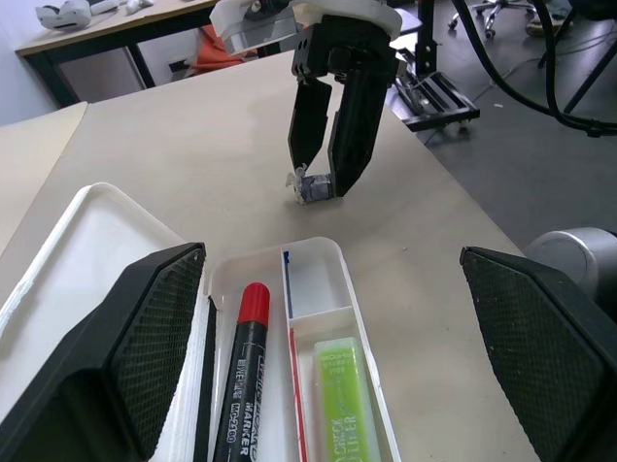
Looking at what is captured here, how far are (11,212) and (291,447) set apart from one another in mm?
410

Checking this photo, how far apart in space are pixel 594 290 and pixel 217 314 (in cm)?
27.2

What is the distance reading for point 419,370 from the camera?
19.3 cm

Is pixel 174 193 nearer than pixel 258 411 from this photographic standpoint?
No

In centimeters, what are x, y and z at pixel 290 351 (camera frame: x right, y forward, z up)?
(-1.0, 20.2, -6.5)

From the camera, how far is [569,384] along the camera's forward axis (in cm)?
6.1

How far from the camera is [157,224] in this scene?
21.3 centimetres

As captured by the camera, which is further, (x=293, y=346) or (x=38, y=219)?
(x=38, y=219)

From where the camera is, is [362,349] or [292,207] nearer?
[362,349]

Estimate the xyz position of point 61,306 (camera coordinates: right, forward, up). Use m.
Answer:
(-0.094, 0.143, -0.029)

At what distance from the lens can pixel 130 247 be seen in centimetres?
19.5

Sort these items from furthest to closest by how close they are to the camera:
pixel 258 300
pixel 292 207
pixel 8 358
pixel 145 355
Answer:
1. pixel 292 207
2. pixel 258 300
3. pixel 8 358
4. pixel 145 355

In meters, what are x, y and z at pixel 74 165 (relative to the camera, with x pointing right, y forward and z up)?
(-0.291, 0.471, 0.082)

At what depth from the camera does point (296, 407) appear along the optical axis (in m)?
0.177

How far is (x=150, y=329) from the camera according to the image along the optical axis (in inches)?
2.64

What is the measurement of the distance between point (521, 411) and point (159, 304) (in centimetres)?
7.4

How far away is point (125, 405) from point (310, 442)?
13.0 cm

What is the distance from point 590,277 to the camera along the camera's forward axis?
0.282 m

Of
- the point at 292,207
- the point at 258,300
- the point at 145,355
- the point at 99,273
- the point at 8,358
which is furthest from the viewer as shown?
the point at 292,207

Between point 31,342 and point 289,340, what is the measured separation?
0.116m

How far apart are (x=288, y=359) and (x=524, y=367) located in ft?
0.478

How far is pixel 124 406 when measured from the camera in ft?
0.202

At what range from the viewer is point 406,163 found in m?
0.330
